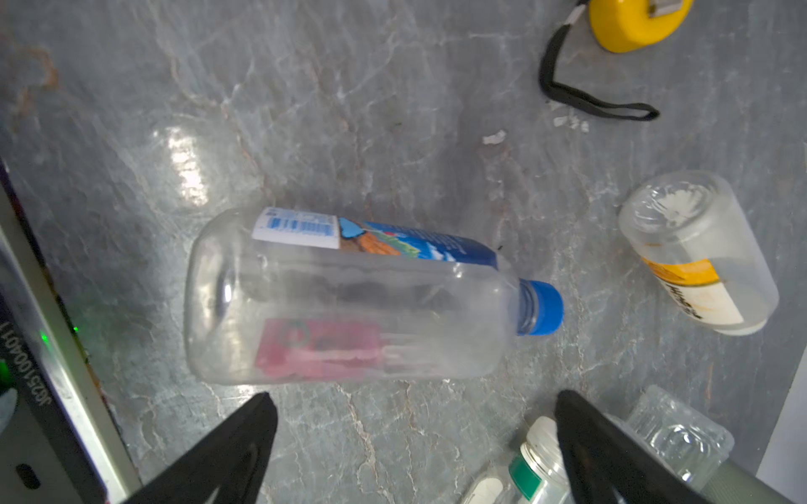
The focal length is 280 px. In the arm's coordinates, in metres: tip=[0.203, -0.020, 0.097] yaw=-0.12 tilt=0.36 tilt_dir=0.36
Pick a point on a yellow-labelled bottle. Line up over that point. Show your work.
Yellow-labelled bottle: pixel (699, 258)
Where the gripper would land: (383, 349)
Gap right in the picture ≈ 0.210 m
Gap up in the picture ≈ 0.015 m
Picture right, in the arm's axes = (cos(yaw), sin(yaw)) = (cos(-0.12), sin(-0.12)) = (0.993, -0.120)
Picture up, in the arm's axes = (-sin(yaw), cos(yaw)) = (0.120, 0.993)
Move = gap right × picture right + gap up × picture up = 0.210 × (0.993, -0.120) + 0.015 × (0.120, 0.993) = (0.210, -0.010) m
New position = tip + move = (0.203, -0.020) + (0.210, -0.010) = (0.413, -0.030) m
Length of the move = √(0.210² + (-0.010)²) = 0.210 m
Lined up before the move (within 0.02 m)? 0.210 ≥ 0.02, so no
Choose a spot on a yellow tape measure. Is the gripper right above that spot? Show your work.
Yellow tape measure: pixel (633, 22)
Where the gripper would land: (383, 349)
Gap right in the picture ≈ 0.156 m
Gap up in the picture ≈ 0.142 m
Picture right, in the arm's axes = (cos(yaw), sin(yaw)) = (cos(-0.12), sin(-0.12)) = (0.993, -0.120)
Picture up, in the arm's axes = (-sin(yaw), cos(yaw)) = (0.120, 0.993)
Move = gap right × picture right + gap up × picture up = 0.156 × (0.993, -0.120) + 0.142 × (0.120, 0.993) = (0.172, 0.122) m
New position = tip + move = (0.203, -0.020) + (0.172, 0.122) = (0.375, 0.102) m
Length of the move = √(0.172² + 0.122²) = 0.211 m
Lined up (within 0.02 m)? 0.211 ≥ 0.02, so no
